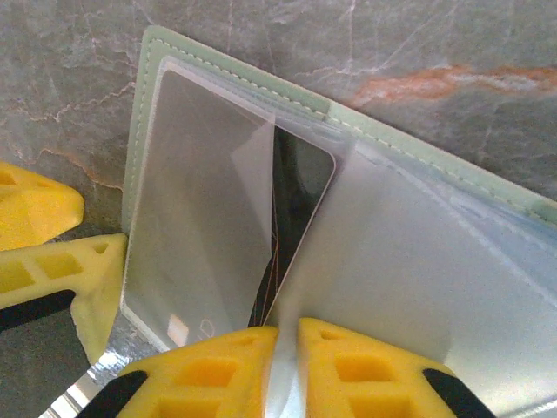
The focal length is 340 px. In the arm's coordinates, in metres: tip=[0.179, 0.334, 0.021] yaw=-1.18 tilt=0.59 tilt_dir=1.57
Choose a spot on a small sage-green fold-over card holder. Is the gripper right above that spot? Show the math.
Small sage-green fold-over card holder: pixel (424, 252)
Where the gripper would land: (284, 333)
Error right in the picture ≈ 0.034 m
Error up in the picture ≈ 0.029 m
Picture right, in the arm's axes = (cos(yaw), sin(yaw)) = (cos(-1.18), sin(-1.18)) = (0.381, -0.925)
Picture up, in the arm's axes = (-sin(yaw), cos(yaw)) = (0.925, 0.381)
Move = error right × picture right + error up × picture up = 0.034 × (0.381, -0.925) + 0.029 × (0.925, 0.381) = (0.040, -0.020) m
New position = tip + move = (0.179, 0.334) + (0.040, -0.020) = (0.219, 0.314) m
Distance to move = √(0.040² + (-0.020)²) = 0.045 m
Lined up (within 0.02 m)? 0.045 ≥ 0.02, so no
